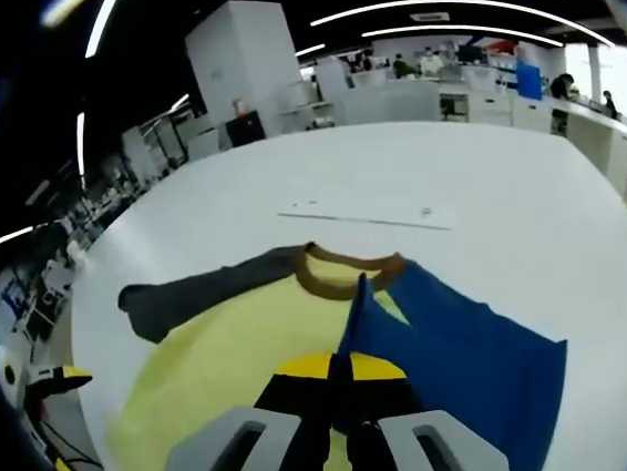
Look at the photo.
If you stretched a string from point (481, 184) straight to point (527, 224), how long would it be (meters)?
0.123
When you look at this photo, can you tell me which of the two, point (257, 106) or the sleeve near (461, 364), is positioned farther away from the camera that took it?
point (257, 106)
How far into the scene is the collar near (350, 280), counting from the camera (meters)?
0.245
What's the z-distance of point (437, 387) from the camera (meters)?
0.122
how far away is point (527, 224) from the camera in this shot
In meters, please.
0.223
